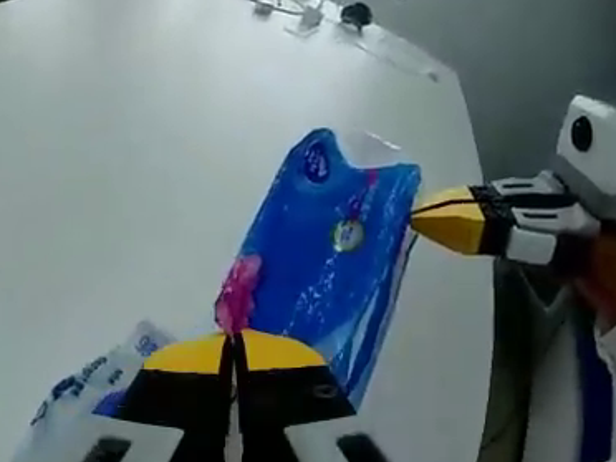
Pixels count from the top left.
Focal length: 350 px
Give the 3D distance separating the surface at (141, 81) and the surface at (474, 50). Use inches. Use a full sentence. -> The segment joining the surface at (141, 81) and the surface at (474, 50) has a length of 74.0 inches.
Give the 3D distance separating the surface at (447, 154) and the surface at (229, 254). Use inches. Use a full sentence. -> The segment joining the surface at (447, 154) and the surface at (229, 254) has a length of 23.1 inches.
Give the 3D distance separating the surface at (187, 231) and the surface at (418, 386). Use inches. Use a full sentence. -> The segment joining the surface at (187, 231) and the surface at (418, 386) has a length of 12.0 inches.
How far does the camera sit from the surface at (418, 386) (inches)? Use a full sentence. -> The distance between the lens and the surface at (418, 386) is 13.8 inches.
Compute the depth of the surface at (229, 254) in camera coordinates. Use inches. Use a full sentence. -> The surface at (229, 254) lies at roughly 13.9 inches from the camera.
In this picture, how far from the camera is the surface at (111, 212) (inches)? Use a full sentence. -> Along the camera's viewing axis, the surface at (111, 212) is 12.4 inches out.
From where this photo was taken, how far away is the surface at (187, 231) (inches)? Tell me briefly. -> The camera depth at the surface at (187, 231) is 13.7 inches.
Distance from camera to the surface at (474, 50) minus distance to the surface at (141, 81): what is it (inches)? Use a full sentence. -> Relative to the surface at (141, 81), the surface at (474, 50) is further back by 46.7 inches.
